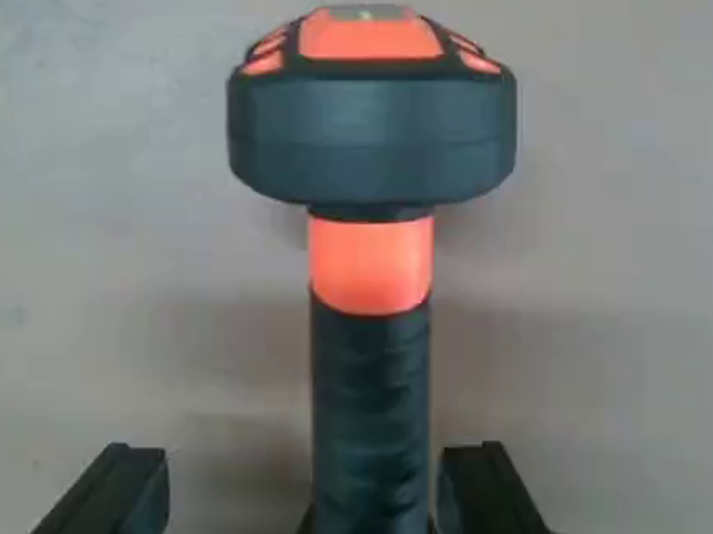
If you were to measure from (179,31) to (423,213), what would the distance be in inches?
4.80

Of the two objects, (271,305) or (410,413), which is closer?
(410,413)

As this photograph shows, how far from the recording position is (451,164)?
0.131 meters

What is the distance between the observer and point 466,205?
0.223 meters

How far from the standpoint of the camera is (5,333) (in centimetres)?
22.3

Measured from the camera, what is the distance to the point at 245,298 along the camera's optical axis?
22.3cm

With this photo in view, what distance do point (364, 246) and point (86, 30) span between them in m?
0.140

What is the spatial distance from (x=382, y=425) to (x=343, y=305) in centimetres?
3.2

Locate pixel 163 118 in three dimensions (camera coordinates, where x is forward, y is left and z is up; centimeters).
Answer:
(21.8, 6.7, 5.2)

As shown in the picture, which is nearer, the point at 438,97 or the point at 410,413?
the point at 438,97

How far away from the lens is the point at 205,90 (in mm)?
218

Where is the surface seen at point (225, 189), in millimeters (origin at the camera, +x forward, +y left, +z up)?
(221, 46, 27)

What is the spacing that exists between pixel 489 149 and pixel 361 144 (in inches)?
1.14

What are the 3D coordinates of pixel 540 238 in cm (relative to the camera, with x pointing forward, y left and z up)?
(22.4, -6.5, 1.0)

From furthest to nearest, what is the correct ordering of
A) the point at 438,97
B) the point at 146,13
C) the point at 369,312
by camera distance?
1. the point at 146,13
2. the point at 369,312
3. the point at 438,97

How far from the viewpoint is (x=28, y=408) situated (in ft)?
0.738

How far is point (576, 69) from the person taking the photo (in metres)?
0.220

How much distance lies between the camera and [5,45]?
0.215m

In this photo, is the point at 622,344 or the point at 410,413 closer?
the point at 410,413

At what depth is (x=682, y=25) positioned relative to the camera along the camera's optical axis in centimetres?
22.0

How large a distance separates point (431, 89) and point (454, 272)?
0.345ft

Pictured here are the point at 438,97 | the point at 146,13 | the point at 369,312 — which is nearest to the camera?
the point at 438,97
